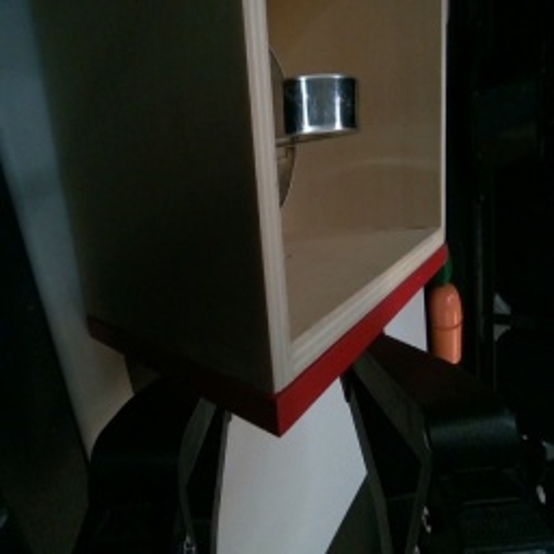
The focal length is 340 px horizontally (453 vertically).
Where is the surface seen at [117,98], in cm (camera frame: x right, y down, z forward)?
(-3.7, -3.1, 7.8)

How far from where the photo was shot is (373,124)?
0.421ft

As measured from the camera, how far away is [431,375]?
0.285 feet

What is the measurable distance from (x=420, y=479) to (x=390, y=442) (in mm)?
34

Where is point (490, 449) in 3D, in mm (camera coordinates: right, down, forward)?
(46, 27, 71)

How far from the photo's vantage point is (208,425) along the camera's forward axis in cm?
9.5

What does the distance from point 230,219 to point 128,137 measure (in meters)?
0.03

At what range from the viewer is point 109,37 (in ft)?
0.25

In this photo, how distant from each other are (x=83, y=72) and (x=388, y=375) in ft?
0.32

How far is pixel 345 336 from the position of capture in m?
0.09

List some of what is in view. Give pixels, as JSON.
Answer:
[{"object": "open drawer", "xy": [358, 206]}]

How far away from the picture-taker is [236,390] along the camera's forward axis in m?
0.07

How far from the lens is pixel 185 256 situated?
0.243ft

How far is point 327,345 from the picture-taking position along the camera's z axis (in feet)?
0.26

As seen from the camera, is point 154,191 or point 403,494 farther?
point 403,494

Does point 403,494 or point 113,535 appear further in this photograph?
point 403,494

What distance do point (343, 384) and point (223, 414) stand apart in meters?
0.05
